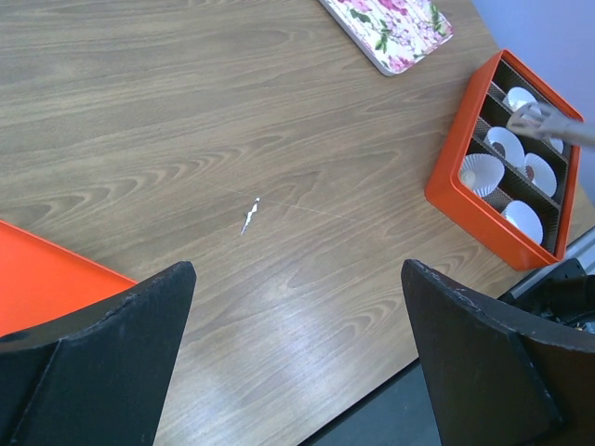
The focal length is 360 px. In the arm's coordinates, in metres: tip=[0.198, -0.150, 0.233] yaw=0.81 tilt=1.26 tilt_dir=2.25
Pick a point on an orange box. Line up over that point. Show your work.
Orange box: pixel (457, 139)
Going straight down, the gripper lands at: (212, 320)
Offset right in the image: about 0.316 m
Offset up in the image: about 0.254 m
Image right, in the arm's axes = (cos(yaw), sin(yaw)) = (cos(0.81), sin(0.81)) = (0.689, 0.724)
Image up, in the arm's axes = (-sin(yaw), cos(yaw)) = (-0.724, 0.689)
Move = offset right * image right + offset up * image up = 0.316 * (0.689, 0.724) + 0.254 * (-0.724, 0.689) = (0.034, 0.404) m
Goal = tip + move = (0.198, -0.150) + (0.034, 0.404) = (0.232, 0.254) m
Length of the move = sqrt(0.034^2 + 0.404^2) = 0.405 m
Lined up already (within 0.02 m)? 0.405 >= 0.02, so no
